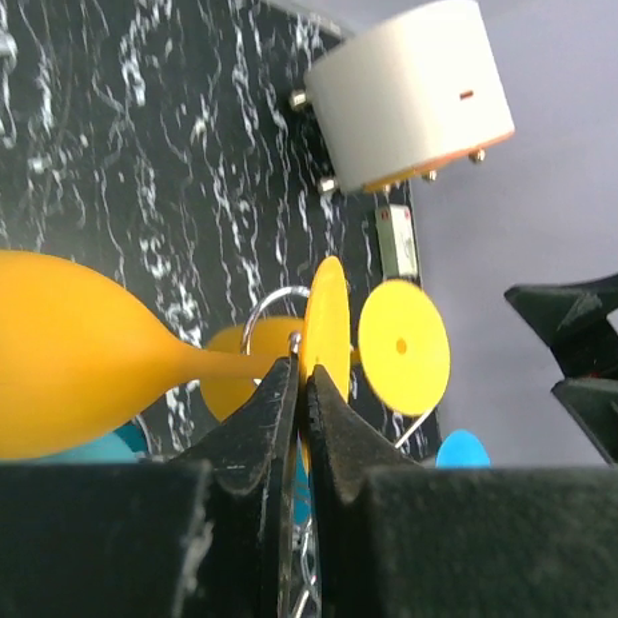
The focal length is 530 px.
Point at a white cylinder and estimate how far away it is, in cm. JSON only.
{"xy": [407, 98], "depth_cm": 59.9}
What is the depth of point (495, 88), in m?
0.637
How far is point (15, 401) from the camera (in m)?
0.164
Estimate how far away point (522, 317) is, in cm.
39.8
